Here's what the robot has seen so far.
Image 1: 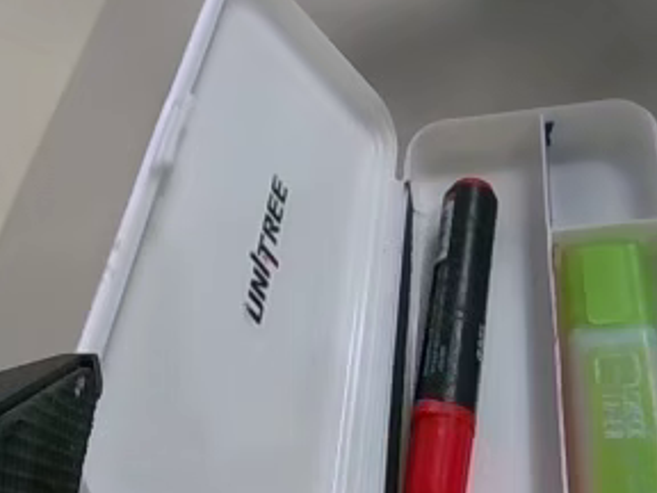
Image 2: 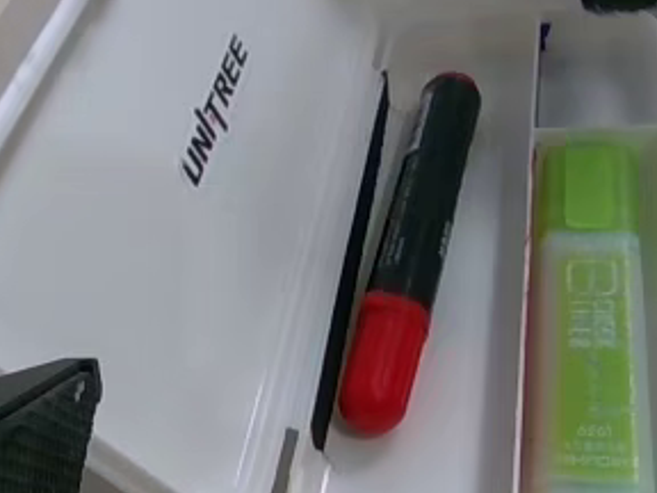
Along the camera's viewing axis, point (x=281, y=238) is 9.1 inches out.
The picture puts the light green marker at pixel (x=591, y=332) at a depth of 8.4 inches.
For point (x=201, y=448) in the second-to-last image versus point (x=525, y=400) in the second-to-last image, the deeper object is point (x=525, y=400) in the second-to-last image.
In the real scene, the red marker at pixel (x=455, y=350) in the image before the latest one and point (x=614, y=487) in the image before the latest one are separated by 2.3 inches, point to point.
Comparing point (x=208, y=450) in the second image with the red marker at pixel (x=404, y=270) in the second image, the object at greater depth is the red marker at pixel (x=404, y=270) in the second image.
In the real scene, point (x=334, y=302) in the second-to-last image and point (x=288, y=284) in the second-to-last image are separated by 0.8 inches, point to point.
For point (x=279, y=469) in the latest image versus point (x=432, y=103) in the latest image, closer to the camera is point (x=279, y=469) in the latest image.
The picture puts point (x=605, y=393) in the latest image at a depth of 8.0 inches.
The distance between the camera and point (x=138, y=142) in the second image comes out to 7.5 inches.
